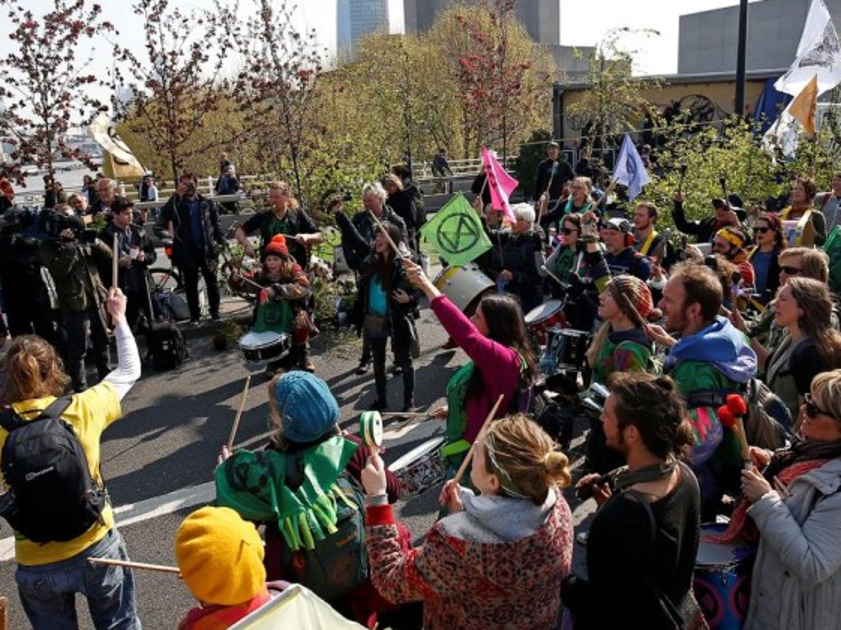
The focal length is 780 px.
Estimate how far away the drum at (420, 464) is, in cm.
378.5
